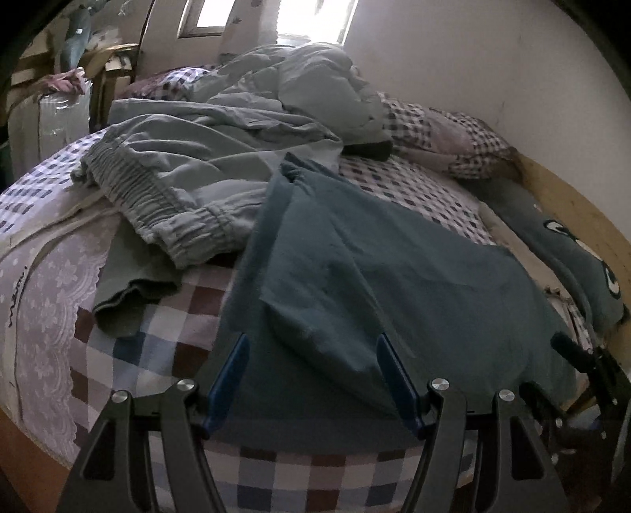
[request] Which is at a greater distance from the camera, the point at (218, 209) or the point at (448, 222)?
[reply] The point at (448, 222).
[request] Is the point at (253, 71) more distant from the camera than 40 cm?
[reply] Yep.
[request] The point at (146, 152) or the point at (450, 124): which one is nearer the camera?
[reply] The point at (146, 152).
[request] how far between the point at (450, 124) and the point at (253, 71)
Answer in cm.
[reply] 83.2 cm.
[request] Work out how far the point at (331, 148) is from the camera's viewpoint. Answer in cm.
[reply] 40.7 cm.
